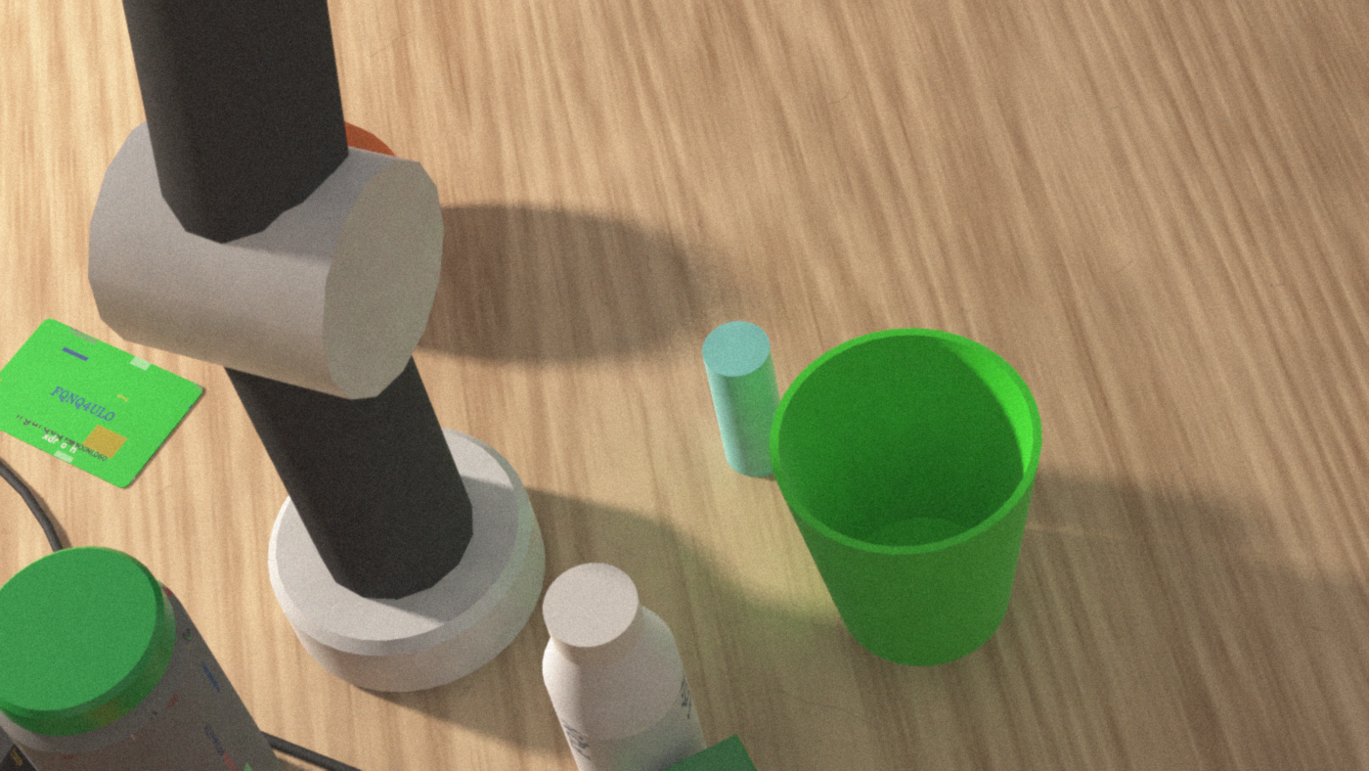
Looking through the camera, the cup near [910, 479] is about 86.1 cm away.
The card near [91, 402] is at a depth of 96.7 cm.
The segment joining the card near [91, 402] and the cup near [910, 479] has a length of 34.0 cm.
Along the camera's viewing axis, the cylinder near [742, 393] is 85.7 cm out.
